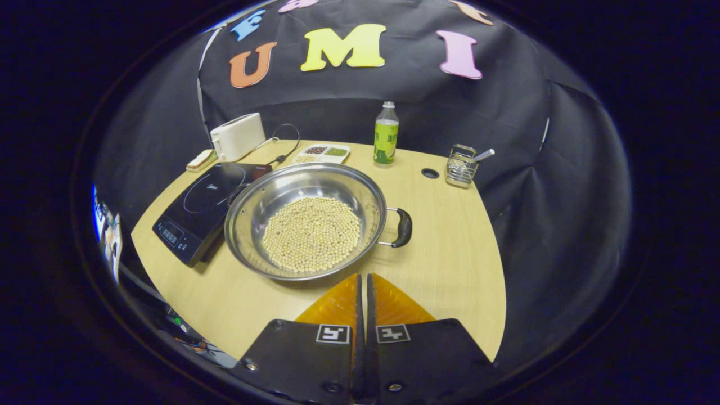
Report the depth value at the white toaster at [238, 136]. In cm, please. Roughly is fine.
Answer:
about 48 centimeters
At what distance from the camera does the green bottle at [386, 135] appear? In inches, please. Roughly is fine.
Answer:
about 17 inches
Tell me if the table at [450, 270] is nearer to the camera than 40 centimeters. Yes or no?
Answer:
yes
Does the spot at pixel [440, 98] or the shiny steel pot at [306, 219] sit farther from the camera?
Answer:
the spot at pixel [440, 98]
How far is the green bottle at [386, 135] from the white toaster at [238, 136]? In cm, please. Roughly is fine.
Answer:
about 51 centimeters
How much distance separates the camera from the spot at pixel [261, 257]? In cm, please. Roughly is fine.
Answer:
about 24 centimeters
